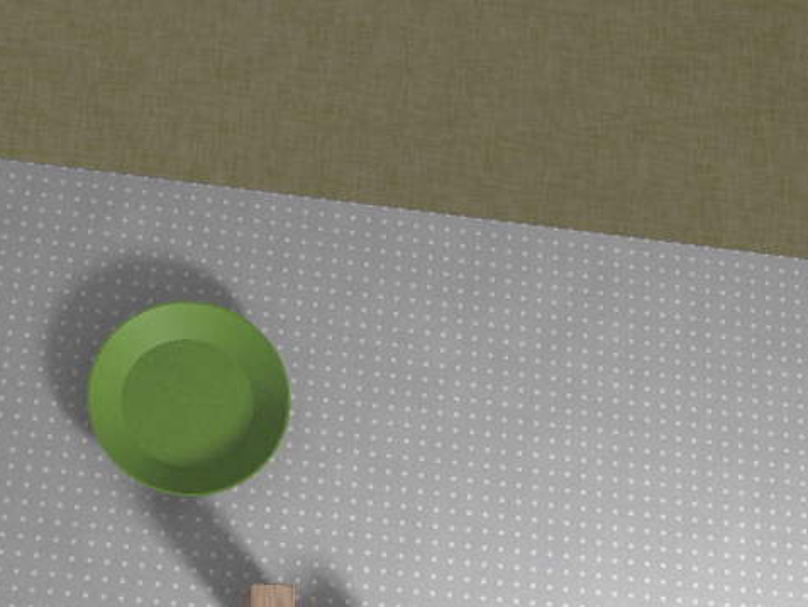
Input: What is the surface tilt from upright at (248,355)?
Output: About 59°
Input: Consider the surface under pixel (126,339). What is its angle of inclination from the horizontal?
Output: About 31°
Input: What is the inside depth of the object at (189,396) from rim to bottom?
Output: About 1.4 cm
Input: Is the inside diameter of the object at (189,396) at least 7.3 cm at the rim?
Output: Yes
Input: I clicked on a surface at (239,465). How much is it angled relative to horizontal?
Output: About 31°
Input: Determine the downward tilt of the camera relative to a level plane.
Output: About 66°
